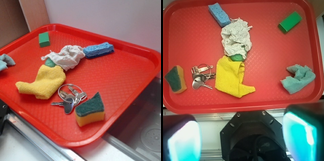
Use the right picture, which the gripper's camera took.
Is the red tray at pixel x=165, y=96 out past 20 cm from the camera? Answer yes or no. Yes.
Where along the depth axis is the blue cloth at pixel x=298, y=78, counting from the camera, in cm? 26.3 cm.
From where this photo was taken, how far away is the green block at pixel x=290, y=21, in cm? 29.3 cm.
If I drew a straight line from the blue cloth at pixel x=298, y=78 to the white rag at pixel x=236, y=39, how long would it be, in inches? 6.8 in.
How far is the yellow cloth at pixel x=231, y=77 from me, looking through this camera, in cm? 27.5 cm.
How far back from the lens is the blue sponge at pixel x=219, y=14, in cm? 28.2 cm.
